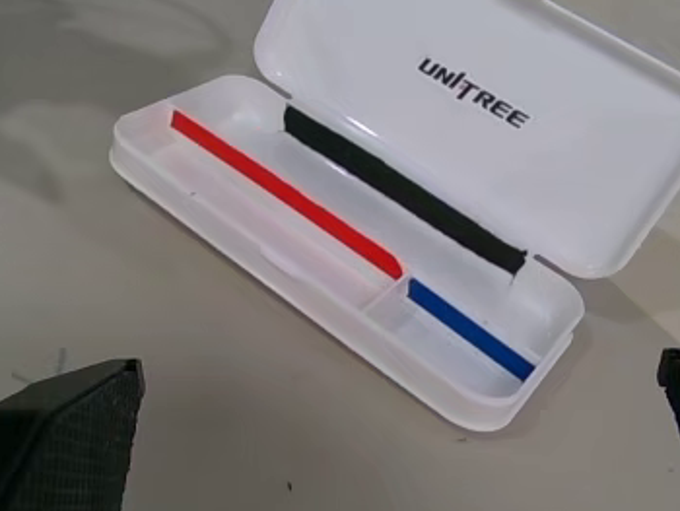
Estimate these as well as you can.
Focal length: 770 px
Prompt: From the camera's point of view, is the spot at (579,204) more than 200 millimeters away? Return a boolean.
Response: True

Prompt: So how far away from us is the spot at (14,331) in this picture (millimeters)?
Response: 257 millimeters.

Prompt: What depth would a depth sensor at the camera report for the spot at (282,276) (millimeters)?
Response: 283 millimeters.

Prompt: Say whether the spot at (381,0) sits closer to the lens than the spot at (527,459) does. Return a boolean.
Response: False

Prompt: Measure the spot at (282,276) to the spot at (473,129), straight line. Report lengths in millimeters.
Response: 104 millimeters.

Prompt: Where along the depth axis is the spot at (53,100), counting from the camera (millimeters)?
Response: 349 millimeters.

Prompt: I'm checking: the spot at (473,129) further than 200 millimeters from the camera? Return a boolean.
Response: True

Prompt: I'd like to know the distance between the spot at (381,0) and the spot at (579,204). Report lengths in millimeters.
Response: 120 millimeters.

